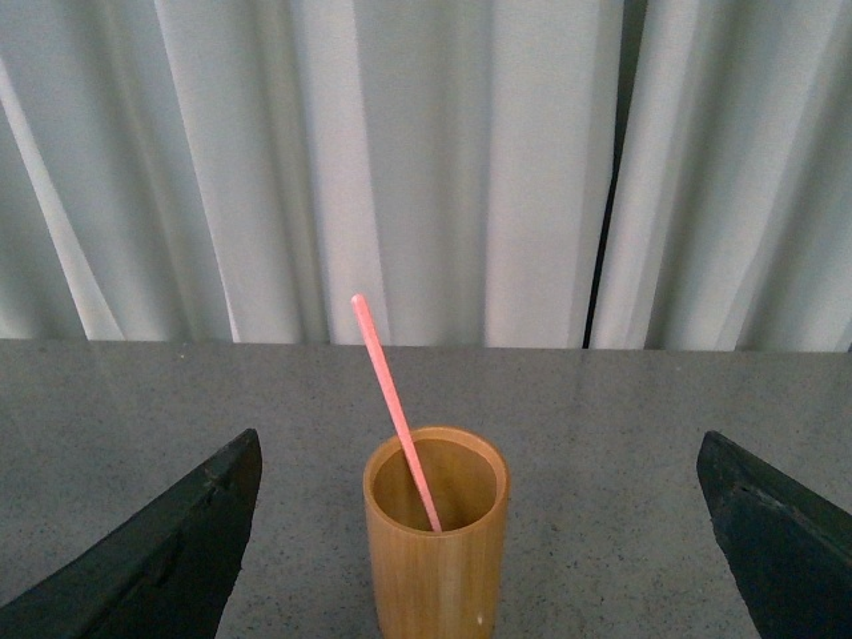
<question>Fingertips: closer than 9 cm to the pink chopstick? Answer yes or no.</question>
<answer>No.</answer>
